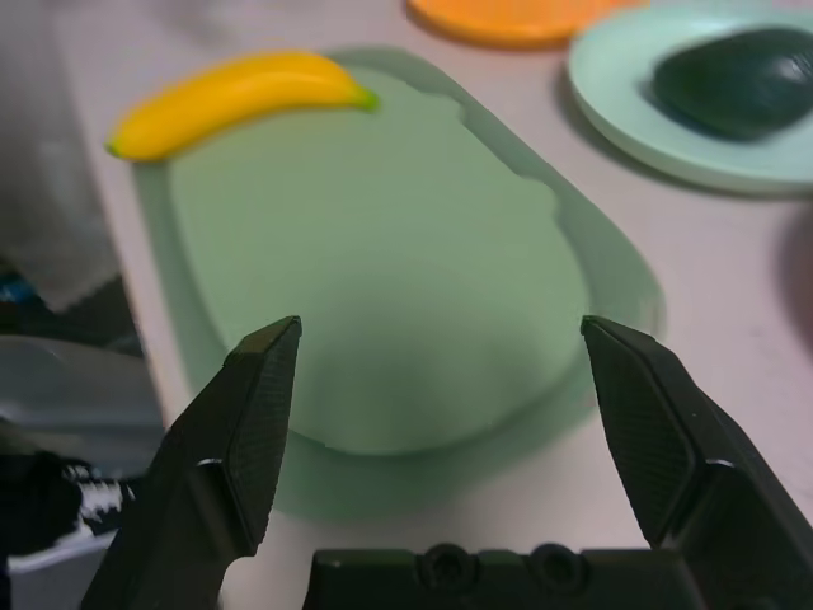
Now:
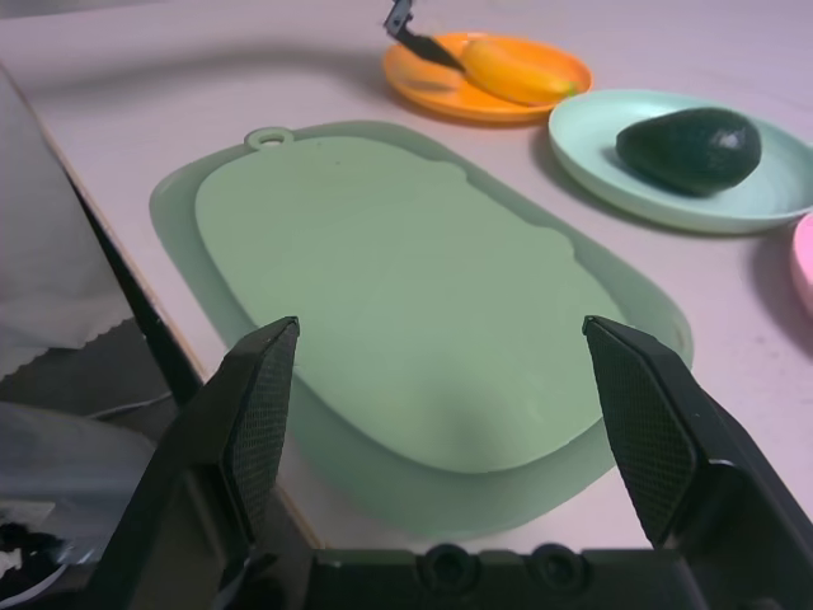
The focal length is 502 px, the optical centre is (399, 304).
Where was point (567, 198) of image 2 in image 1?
[574, 143]
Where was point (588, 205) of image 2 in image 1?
[598, 152]
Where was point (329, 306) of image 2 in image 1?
[270, 263]
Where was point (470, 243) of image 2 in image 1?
[442, 195]
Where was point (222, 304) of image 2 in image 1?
[169, 254]
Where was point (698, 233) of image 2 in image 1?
[727, 192]
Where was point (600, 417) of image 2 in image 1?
[521, 412]
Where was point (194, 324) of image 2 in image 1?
[137, 274]
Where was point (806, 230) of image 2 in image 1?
out of view
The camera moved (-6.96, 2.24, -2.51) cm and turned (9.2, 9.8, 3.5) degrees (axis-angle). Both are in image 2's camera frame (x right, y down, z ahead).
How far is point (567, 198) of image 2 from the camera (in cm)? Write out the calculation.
In image 1: (574, 143)
Lens distortion: small
With the camera's turn undone = (574, 143) rotated by (-9.2, -9.8, -3.5) degrees = (471, 226)
Parallax in x = 471 - 567 = -96 px
Pixels from centre = 471 - 399 = 72 px
Depth = (focal length · move right - pixels from centre · move ahead) / parallax = (502 · (-6.96) - 72 · (-2.51)) / (-96) = (-3493.92 - (-180.72)) / (-96) = -3313.2 / (-96) = 34.5 cm
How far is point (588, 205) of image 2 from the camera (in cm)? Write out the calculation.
In image 1: (598, 152)
Lens distortion: small
With the camera's turn undone = (598, 152) rotated by (-9.2, -9.8, -3.5) degrees = (493, 234)
Parallax in x = 493 - 588 = -95 px
Pixels from centre = 493 - 399 = 94 px
Depth = (focal length · move right - pixels from centre · move ahead) / parallax = (502 · (-6.96) - 94 · (-2.51)) / (-95) = (-3493.92 - (-235.94)) / (-95) = -3257.98 / (-95) = 34.3 cm
